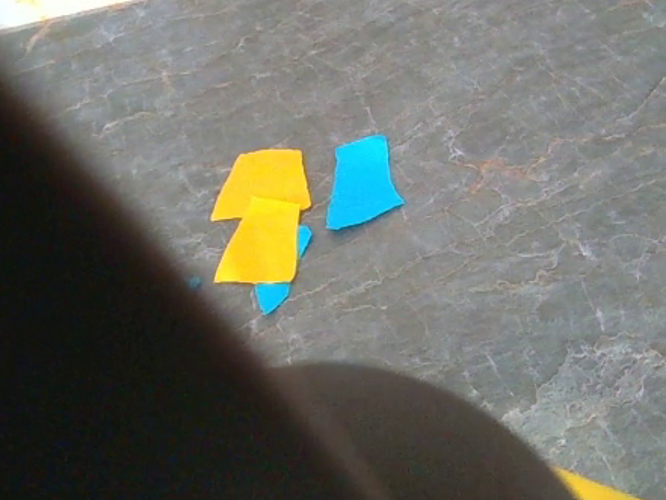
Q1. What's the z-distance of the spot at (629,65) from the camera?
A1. Roughly 39.3 centimeters

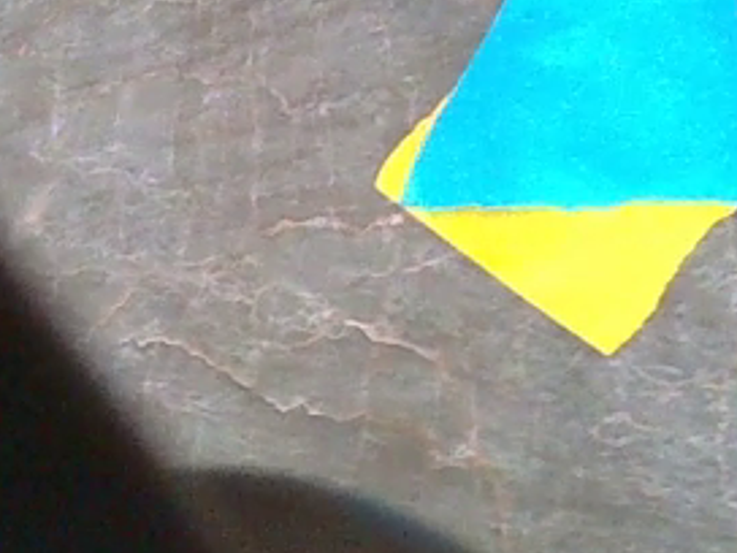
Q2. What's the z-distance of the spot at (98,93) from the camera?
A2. Roughly 30.2 centimeters

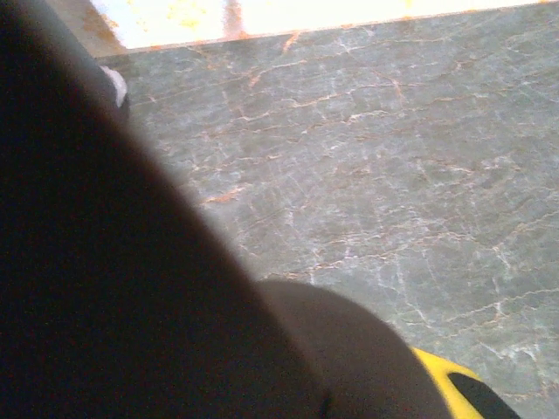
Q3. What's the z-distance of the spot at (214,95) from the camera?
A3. Roughly 42.0 centimeters

